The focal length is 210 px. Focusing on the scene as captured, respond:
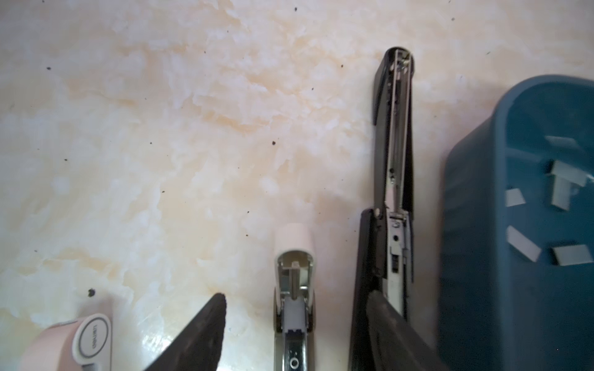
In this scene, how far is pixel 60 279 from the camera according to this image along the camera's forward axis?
155 mm

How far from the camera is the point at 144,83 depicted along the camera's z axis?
201 millimetres

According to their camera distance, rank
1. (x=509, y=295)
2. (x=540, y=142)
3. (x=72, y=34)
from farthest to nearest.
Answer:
(x=72, y=34)
(x=540, y=142)
(x=509, y=295)

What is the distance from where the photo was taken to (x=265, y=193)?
17.6 cm

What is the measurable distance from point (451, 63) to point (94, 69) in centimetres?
36.1

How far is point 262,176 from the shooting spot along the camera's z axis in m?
0.18

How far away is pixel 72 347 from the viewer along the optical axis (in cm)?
12.3

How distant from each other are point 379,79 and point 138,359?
0.28 meters

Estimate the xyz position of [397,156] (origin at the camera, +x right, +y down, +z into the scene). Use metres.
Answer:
(0.077, -0.021, 0.157)

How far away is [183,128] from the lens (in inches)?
7.48

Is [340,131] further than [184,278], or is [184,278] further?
[340,131]

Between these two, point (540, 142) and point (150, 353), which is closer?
point (150, 353)

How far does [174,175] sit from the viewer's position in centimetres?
17.8

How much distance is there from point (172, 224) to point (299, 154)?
0.386 feet

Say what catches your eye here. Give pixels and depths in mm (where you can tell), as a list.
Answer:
- small open stapler (294, 273): 111 mm
- blue tray (475, 240): 119 mm
- grey strip (561, 193)

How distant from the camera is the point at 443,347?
13.4 cm

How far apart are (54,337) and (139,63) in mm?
216

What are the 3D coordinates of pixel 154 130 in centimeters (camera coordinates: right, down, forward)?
(-12.8, -4.7, 18.9)
